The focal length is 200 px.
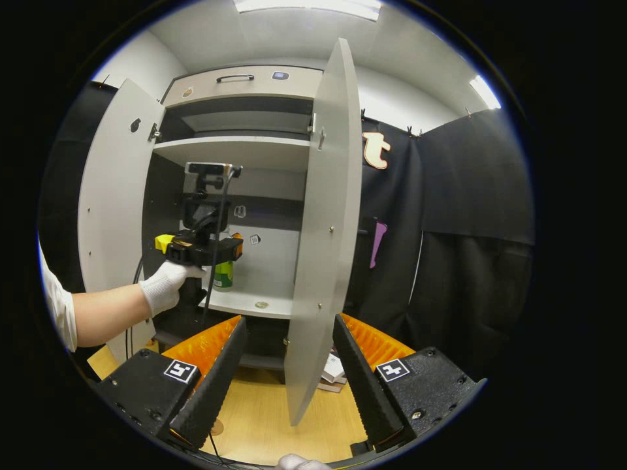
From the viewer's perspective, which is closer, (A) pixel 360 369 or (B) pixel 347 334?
(A) pixel 360 369

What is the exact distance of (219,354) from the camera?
0.082 m

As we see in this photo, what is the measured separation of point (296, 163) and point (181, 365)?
0.585 meters

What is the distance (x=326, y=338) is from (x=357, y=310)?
3.344 feet

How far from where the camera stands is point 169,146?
0.349 metres

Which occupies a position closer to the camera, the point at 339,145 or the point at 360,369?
the point at 360,369

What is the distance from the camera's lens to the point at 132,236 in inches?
13.88

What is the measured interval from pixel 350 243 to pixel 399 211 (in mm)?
1033

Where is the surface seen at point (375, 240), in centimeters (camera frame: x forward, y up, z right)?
(107.7, -3.0, 35.4)

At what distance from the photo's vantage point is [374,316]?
1.129 metres

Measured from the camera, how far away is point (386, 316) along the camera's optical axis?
1.139m

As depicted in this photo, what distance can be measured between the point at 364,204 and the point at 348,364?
3.362 feet

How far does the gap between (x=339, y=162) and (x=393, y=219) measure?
97.4 centimetres

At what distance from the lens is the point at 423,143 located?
1.057 meters

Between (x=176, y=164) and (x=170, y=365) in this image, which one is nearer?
(x=170, y=365)

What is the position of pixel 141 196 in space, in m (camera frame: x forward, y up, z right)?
(0.367, 0.136, -0.457)

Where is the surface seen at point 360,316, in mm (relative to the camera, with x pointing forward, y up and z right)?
(1116, -569, 315)

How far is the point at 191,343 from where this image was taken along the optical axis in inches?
3.30

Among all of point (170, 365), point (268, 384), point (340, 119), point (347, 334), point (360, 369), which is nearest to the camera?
point (170, 365)

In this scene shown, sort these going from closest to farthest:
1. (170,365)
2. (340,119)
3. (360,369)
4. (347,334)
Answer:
(170,365) < (360,369) < (347,334) < (340,119)

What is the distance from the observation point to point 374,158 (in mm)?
1025

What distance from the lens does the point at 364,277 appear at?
1.086 m

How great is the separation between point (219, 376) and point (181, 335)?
0.562 meters
